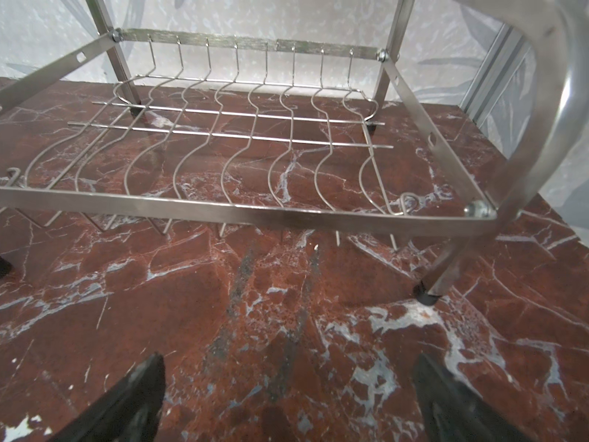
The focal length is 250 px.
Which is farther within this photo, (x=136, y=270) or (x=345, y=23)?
(x=345, y=23)

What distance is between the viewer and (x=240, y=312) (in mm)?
168

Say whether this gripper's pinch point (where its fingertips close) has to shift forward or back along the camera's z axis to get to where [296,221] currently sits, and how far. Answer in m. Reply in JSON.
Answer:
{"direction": "forward", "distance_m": 0.021}

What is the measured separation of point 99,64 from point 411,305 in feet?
1.783

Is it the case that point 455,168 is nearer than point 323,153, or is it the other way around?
point 455,168

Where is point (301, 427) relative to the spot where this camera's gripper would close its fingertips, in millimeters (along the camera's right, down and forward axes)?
(6, 51, 36)

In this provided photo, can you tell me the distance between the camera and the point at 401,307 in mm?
180

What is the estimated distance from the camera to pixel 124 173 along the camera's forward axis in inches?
9.81

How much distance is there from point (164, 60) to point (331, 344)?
1.486ft

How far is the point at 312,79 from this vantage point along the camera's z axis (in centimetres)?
41.5

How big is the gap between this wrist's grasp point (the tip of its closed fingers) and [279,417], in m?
0.062

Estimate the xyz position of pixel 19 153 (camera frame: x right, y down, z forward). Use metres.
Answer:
(-0.296, -0.067, 0.257)

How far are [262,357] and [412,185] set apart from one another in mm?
218

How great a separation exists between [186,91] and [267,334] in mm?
365

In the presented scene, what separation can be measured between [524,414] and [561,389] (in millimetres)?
34

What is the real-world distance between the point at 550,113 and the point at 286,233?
165 mm

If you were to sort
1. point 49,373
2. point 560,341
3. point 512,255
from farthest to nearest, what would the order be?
point 512,255 > point 560,341 > point 49,373

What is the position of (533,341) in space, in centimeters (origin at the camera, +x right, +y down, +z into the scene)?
(16.2, 7.6, 17.2)

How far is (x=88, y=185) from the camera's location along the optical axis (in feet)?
0.768

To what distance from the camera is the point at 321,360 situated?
0.503 ft

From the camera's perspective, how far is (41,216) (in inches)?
8.12

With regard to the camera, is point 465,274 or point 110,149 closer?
point 465,274

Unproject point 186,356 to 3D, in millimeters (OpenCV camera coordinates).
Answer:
(-65, 77, 148)

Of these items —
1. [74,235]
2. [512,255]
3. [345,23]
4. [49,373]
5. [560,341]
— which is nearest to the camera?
[49,373]

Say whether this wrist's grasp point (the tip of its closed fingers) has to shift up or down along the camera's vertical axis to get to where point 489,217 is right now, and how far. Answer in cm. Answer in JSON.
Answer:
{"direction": "up", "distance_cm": 5.3}

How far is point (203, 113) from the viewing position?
0.335 meters

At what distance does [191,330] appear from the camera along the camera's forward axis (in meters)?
0.158
